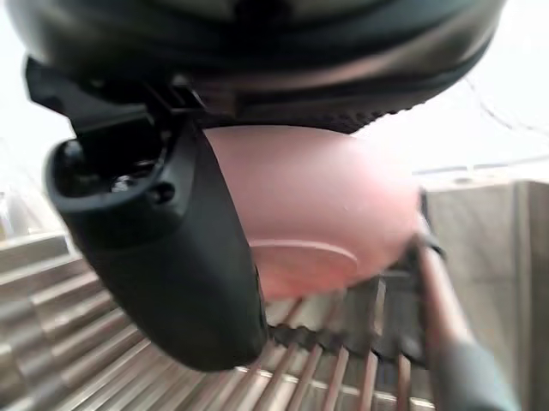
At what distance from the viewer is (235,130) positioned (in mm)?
78

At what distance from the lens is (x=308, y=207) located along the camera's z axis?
8.4 centimetres

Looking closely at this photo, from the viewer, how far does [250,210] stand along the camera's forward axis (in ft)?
0.271

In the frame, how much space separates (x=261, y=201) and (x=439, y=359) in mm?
62

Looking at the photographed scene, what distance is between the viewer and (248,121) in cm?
6.7

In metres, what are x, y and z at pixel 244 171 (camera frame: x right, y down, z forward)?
(-0.010, -0.011, 0.079)

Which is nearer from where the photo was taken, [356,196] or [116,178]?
[116,178]

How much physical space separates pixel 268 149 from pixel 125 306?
0.056 metres

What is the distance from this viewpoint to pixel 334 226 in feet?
0.295

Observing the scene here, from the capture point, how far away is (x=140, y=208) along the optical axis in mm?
47

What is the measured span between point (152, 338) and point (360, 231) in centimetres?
7.2

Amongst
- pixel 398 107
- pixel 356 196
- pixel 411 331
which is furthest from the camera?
pixel 411 331

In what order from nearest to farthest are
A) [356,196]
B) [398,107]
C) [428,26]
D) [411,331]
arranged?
[428,26], [398,107], [356,196], [411,331]

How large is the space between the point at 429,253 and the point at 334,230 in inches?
1.64

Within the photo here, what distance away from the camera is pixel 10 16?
0.043 meters

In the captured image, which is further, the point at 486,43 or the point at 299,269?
the point at 299,269

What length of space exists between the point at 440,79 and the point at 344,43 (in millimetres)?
25

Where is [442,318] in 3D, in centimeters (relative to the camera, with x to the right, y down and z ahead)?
(4.5, 3.0, 7.0)

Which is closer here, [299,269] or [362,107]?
[362,107]

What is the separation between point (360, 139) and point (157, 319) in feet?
0.262

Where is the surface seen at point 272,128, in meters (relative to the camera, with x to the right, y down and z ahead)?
(-0.001, -0.025, 0.080)

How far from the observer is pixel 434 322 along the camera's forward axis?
71mm

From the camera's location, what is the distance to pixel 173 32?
39 millimetres
